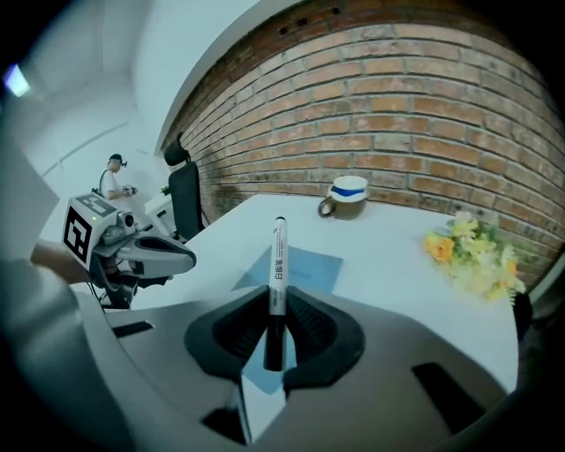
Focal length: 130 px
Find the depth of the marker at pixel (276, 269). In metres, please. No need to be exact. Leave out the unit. 0.12
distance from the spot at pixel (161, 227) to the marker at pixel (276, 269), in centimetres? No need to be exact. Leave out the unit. 180
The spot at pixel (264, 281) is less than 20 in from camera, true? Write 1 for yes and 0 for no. 1
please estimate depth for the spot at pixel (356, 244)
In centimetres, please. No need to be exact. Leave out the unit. 24
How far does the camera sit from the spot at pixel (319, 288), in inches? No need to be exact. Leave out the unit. 7
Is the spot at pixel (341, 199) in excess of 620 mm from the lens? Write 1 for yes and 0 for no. 0
